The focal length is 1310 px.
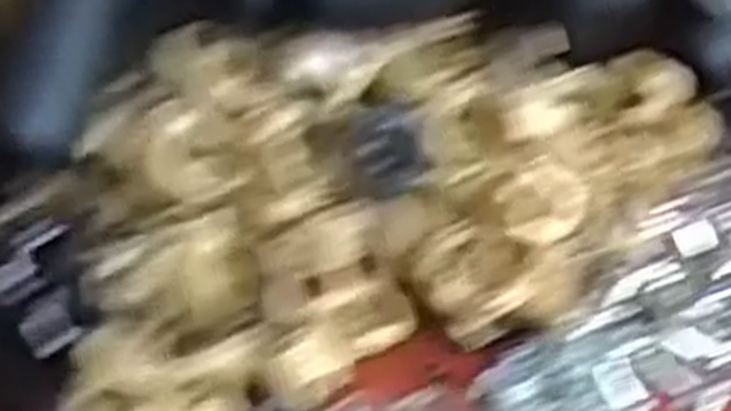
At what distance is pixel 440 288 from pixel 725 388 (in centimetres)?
9.0

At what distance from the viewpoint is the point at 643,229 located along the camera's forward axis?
0.403 metres

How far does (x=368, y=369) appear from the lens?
387 millimetres

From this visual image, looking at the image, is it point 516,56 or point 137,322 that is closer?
point 137,322

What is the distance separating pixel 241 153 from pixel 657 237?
0.130 meters

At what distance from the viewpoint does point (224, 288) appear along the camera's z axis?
37.4 centimetres

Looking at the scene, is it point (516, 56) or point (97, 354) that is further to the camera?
point (516, 56)

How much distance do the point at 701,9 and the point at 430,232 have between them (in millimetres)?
119

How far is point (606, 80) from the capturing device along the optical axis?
414mm

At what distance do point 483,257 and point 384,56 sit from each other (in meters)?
0.067

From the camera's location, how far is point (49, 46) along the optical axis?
1.292 feet

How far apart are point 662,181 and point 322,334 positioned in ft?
0.377

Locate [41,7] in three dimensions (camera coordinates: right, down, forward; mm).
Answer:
(-94, -58, 398)

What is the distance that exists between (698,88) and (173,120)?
0.538 feet

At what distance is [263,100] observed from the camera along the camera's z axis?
397 millimetres

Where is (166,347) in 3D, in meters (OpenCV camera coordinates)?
(-0.056, 0.040, 0.376)

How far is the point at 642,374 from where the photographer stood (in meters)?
0.380

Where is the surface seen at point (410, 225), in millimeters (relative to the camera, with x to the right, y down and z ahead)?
(14, 6, 401)

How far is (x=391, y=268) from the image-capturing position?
401mm

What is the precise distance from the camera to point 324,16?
40.1 centimetres
